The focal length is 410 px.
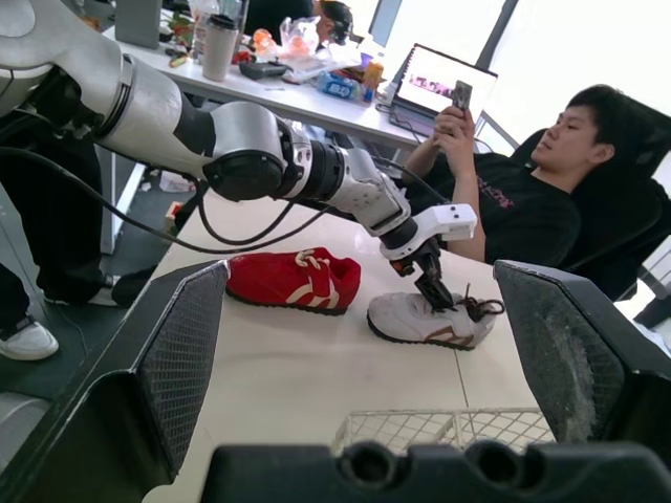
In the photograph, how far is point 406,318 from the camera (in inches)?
19.64

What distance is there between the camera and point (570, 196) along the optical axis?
3.283 feet

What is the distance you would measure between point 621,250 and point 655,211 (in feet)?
0.368

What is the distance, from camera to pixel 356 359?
46.9 cm

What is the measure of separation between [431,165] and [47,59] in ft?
3.249

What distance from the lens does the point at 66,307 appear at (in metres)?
1.179

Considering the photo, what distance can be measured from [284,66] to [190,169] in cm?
102.9

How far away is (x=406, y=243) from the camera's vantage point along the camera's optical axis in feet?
1.560

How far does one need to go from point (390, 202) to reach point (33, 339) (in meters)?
1.042

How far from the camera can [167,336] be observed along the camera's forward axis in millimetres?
68

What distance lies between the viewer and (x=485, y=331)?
51.7cm

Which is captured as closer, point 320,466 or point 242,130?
point 320,466

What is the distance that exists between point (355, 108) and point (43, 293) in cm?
109.8

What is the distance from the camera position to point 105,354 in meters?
0.062

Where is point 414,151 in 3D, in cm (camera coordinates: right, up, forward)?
(22.1, 28.8, 116.7)

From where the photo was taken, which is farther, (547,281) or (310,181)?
(310,181)

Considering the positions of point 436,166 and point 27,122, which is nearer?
point 27,122

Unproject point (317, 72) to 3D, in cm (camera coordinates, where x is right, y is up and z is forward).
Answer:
(-6.5, 57.0, 129.3)

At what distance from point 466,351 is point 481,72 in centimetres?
116.7

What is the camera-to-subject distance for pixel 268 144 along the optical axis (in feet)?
1.109

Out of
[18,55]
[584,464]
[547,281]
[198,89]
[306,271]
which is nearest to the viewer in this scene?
[584,464]

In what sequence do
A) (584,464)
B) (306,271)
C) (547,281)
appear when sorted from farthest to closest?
1. (306,271)
2. (547,281)
3. (584,464)

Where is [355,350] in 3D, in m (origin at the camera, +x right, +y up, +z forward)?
(0.022, -0.116, 0.480)
